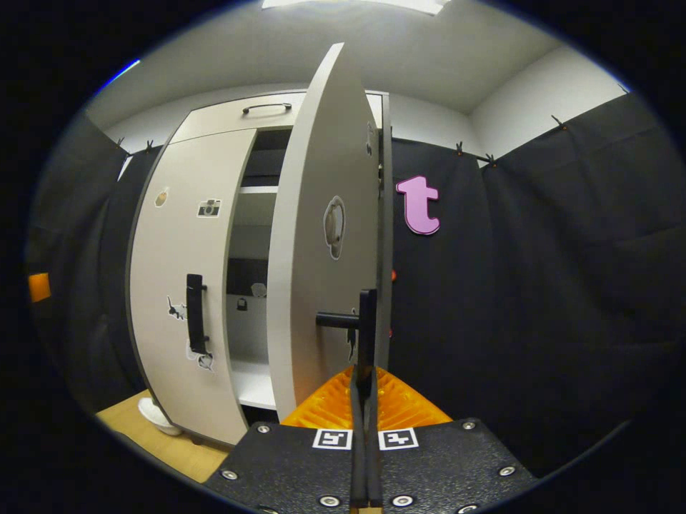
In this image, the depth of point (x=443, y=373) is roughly 80.9 cm.
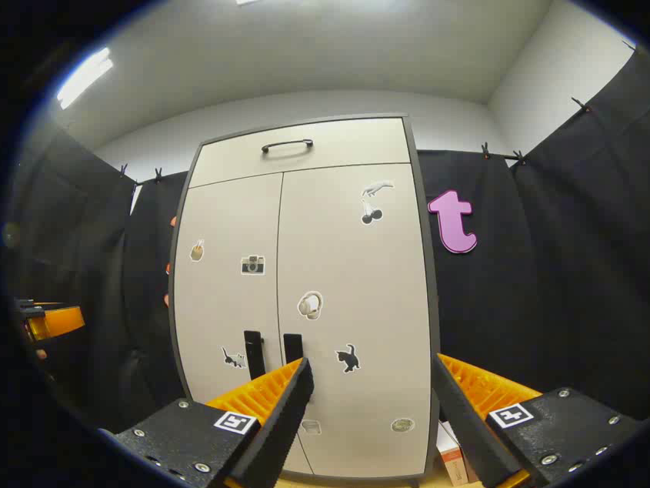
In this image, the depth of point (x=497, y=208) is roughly 90.5 cm.
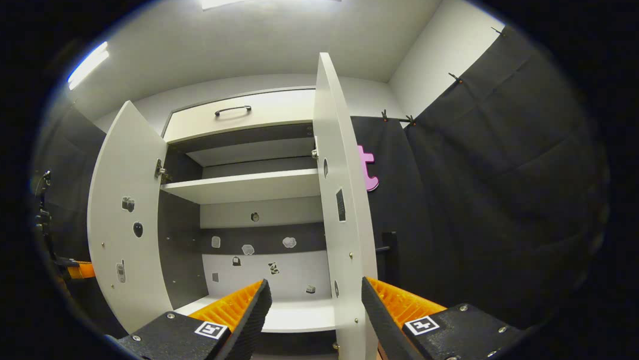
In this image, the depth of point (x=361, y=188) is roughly 18.7 cm.
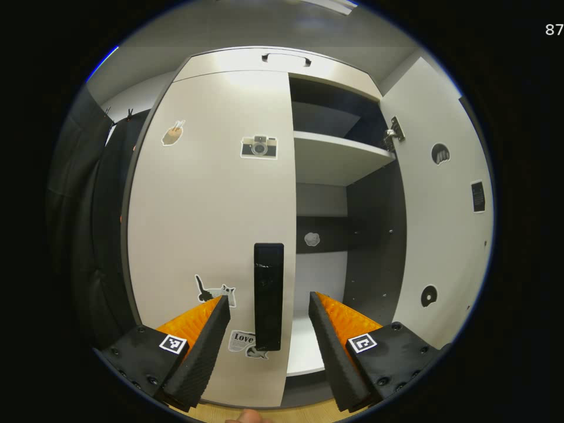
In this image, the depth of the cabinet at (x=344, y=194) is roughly 53.2 cm.
